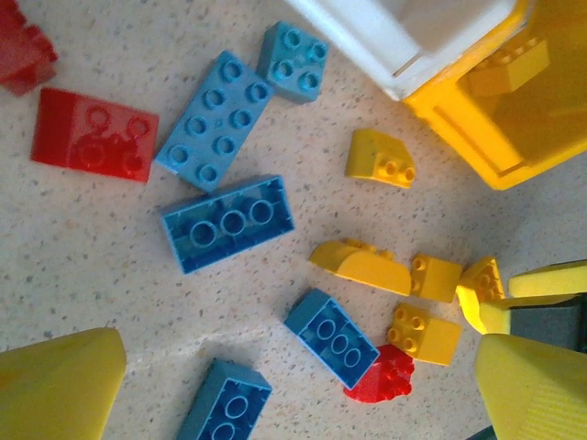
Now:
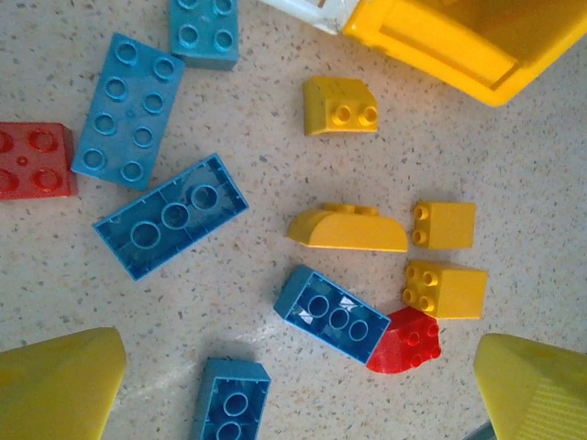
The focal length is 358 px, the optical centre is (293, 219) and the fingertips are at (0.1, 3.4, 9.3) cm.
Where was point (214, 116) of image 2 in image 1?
[276, 140]
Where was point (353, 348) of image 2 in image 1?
[345, 373]
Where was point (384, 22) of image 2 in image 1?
[439, 104]
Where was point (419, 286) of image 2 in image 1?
[405, 328]
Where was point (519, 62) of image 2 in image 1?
[525, 161]
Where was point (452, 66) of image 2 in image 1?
[475, 150]
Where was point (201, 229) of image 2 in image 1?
[246, 239]
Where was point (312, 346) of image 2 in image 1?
[304, 364]
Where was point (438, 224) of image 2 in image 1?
[432, 277]
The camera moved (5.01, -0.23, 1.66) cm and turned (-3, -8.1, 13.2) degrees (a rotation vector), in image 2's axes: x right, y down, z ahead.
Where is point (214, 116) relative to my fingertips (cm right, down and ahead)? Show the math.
In image 1: (276, 140)
Lens distortion: small
Corrected for the turn = (276, 140) rotated by (3, 8.1, -13.2) degrees = (306, 120)
Disparity in x = 306 − 214 = 92 px
Pixels from centre = 306 − 293 = 13 px
Depth = (focal length × move right − pixels from centre × move ahead) ÷ disparity = (358 × 5.01 − 13 × 1.66) ÷ 92 = (1793.58 − 21.58) ÷ 92 = 1772 ÷ 92 = 19.3 cm
Right of the camera = (x − centre x) × depth ÷ focal length = (214 − 293) × 19.3 ÷ 358 = -4.3 cm
Down from the camera = (y − centre y) × depth ÷ focal length = (116 − 219) × 19.3 ÷ 358 = -5.6 cm
From the fingertips = (right, down, depth) − fingertips = (-4.3, -5.6, 19.3) − (0.1, 3.4, 9.3) = (-4.4, -9.0, 10.0) cm
Between the fingers? no
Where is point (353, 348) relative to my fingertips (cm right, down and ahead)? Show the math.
In image 1: (345, 373)
Lens distortion: small
Corrected for the turn = (345, 373) rotated by (3, 8.1, -13.2) degrees = (429, 335)
Disparity in x = 429 − 353 = 76 px
Pixels from centre = 429 − 293 = 136 px
Depth = (focal length × move right − pixels from centre × move ahead) ÷ disparity = (358 × 5.01 − 136 × 1.66) ÷ 76 = (1793.58 − 225.76) ÷ 76 = 1567.82 ÷ 76 = 20.6 cm
Right of the camera = (x − centre x) × depth ÷ focal length = (353 − 293) × 20.6 ÷ 358 = 3.5 cm
Down from the camera = (y − centre y) × depth ÷ focal length = (348 − 219) × 20.6 ÷ 358 = 7.4 cm
From the fingertips = (right, down, depth) − fingertips = (3.5, 7.4, 20.6) − (0.1, 3.4, 9.3) = (3.4, 4.0, 11.3) cm
Between the fingers? no
